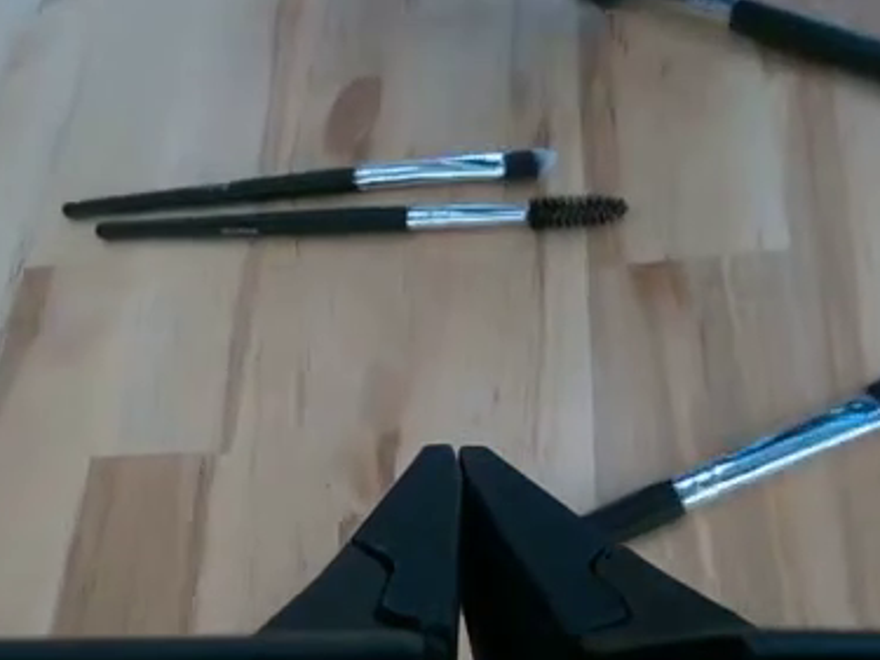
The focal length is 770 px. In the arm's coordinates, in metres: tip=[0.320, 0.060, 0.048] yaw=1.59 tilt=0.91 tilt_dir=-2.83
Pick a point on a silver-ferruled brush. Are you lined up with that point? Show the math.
Silver-ferruled brush: at (780, 452)
Going straight down, the gripper lands at: (545, 562)
Offset right in the image ≈ 0.047 m
Offset up in the image ≈ 0.017 m
Image right, in the arm's axes = (cos(yaw), sin(yaw)) = (cos(1.59), sin(1.59)) = (-0.019, 1.000)
Image up, in the arm's axes = (-sin(yaw), cos(yaw)) = (-1.000, -0.019)
Move = offset right × image right + offset up × image up = 0.047 × (-0.019, 1.000) + 0.017 × (-1.000, -0.019) = (-0.018, 0.047) m
Goal = tip + move = (0.320, 0.060) + (-0.018, 0.047) = (0.302, 0.107) m
Length of the move = √((-0.018)² + 0.047²) = 0.050 m
Lined up (within 0.02 m)? 0.050 ≥ 0.02, so no
